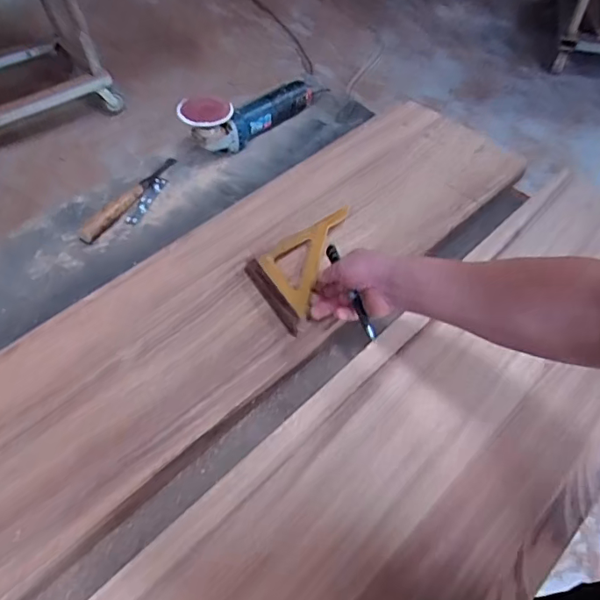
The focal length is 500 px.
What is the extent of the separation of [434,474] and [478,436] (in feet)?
0.226

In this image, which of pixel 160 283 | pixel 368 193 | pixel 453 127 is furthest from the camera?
pixel 453 127

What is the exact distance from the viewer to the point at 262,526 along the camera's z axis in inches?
20.08

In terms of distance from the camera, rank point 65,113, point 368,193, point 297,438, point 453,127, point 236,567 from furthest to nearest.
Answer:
point 65,113, point 453,127, point 368,193, point 297,438, point 236,567

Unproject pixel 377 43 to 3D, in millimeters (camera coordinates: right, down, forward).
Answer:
(412, -1363, 2634)

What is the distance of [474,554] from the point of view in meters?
0.494

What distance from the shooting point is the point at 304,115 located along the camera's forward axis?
998mm

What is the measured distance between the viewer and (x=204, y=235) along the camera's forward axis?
752mm

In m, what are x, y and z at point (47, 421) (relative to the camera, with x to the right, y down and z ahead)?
(-0.295, 0.142, 0.581)

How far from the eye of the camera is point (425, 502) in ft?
1.719

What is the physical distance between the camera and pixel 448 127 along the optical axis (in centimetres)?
90.2

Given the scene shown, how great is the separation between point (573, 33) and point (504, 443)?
7.704 ft

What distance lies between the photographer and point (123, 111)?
224.7cm

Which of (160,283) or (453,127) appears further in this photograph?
(453,127)

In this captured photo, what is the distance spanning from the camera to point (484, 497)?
524mm

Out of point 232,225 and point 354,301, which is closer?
point 354,301

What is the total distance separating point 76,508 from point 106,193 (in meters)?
0.555

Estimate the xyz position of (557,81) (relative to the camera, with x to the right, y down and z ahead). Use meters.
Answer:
(1.210, -1.029, 2.331)

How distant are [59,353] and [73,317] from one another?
0.062m

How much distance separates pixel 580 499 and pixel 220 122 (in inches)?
29.91

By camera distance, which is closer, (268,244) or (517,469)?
(517,469)

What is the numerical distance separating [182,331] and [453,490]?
38.0 centimetres

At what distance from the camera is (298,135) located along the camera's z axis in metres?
0.965
